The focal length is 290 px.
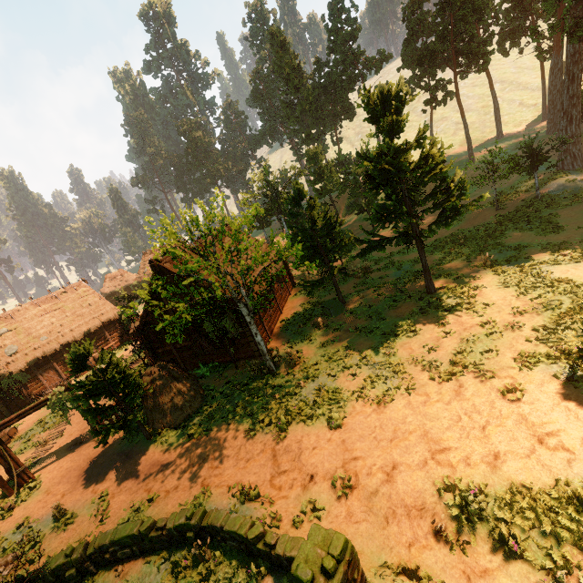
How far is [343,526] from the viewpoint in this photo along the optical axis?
891 cm

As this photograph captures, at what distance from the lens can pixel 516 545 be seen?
6918 mm

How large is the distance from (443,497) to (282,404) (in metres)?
7.52

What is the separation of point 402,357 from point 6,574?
1772 cm

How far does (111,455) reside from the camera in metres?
15.1

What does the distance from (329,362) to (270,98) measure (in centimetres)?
6907

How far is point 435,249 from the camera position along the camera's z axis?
25.4 m

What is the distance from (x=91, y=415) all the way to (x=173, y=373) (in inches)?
157

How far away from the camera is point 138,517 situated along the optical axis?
11305 millimetres

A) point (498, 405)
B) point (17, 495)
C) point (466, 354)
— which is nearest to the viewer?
point (498, 405)

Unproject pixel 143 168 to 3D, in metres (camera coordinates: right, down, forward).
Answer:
(-37.99, -31.44, 74.81)

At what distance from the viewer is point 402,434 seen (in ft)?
34.7

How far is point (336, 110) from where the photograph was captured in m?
58.1

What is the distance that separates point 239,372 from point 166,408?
14.8 ft

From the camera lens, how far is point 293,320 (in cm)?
2222

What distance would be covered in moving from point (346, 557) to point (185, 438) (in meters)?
10.8

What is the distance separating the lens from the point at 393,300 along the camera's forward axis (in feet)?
60.4

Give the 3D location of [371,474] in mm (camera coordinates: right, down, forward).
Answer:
(2653, 6080, 9703)

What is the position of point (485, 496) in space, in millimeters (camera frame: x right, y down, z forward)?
(5292, 5591, 7969)

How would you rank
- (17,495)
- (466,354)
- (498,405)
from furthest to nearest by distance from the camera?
(17,495), (466,354), (498,405)

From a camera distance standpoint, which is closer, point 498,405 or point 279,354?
point 498,405

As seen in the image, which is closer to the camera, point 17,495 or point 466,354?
point 466,354

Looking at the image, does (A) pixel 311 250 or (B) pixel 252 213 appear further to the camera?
(A) pixel 311 250
